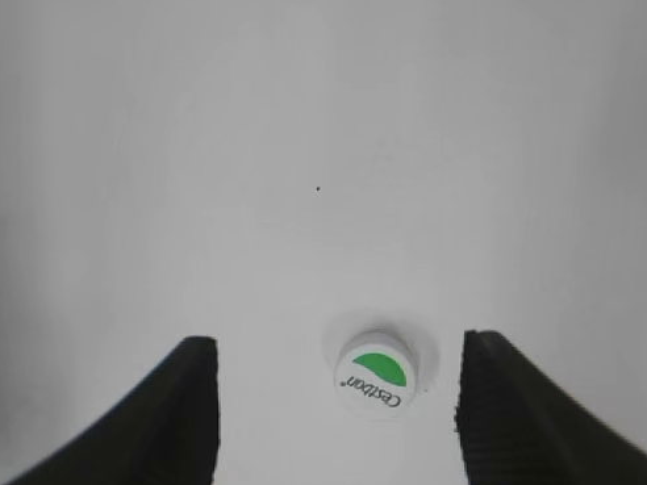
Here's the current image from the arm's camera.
<question>How far is the fingertip position from the cap?</question>
<answer>11.9 cm.</answer>
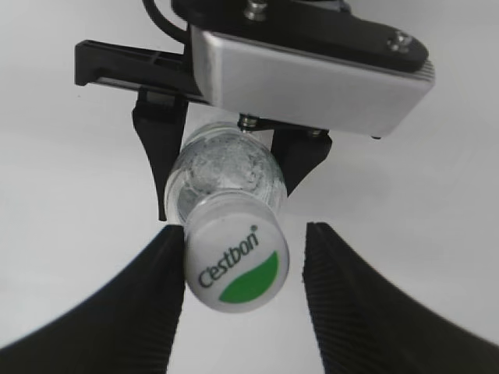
<question>How far is the fingertip position from the white cap at x=236, y=254?</question>
<answer>1.4 cm.</answer>
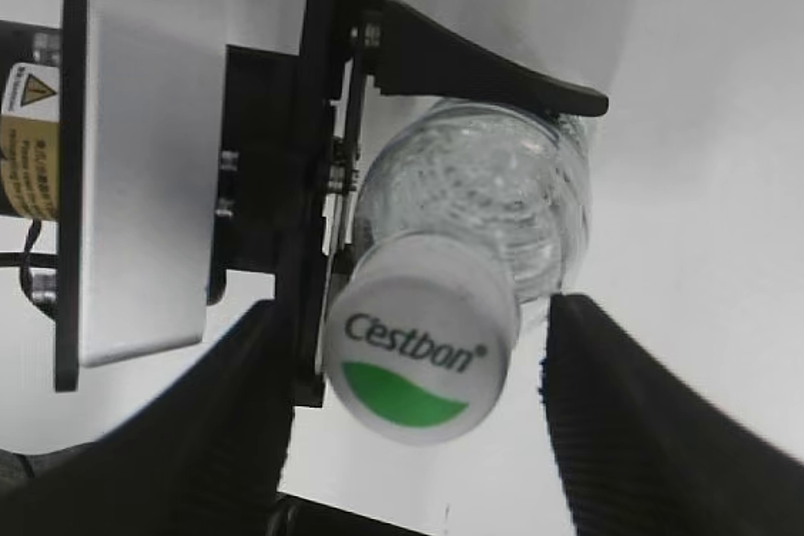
<question>How far is the fingertip position from the cap at x=419, y=352?</question>
<answer>1.0 cm.</answer>
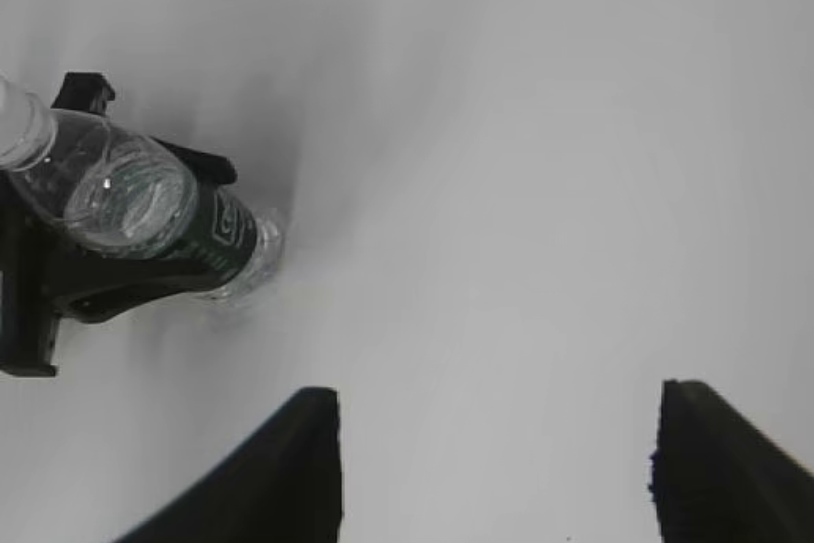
<question>How far is the fingertip position from the bottle at x=150, y=214?</question>
<answer>28.4 cm.</answer>
